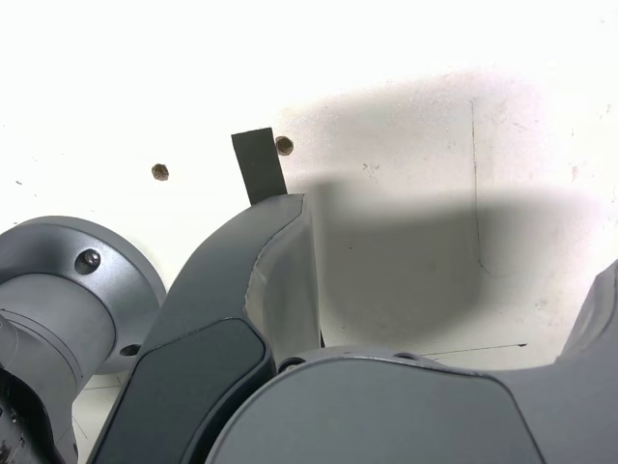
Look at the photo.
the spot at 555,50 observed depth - 6 inches.
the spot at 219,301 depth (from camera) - 3 inches.
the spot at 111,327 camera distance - 8 inches.
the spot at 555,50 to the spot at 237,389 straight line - 7 inches.
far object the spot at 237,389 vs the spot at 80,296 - The spot at 80,296.
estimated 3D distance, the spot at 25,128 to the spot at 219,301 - 7 inches.
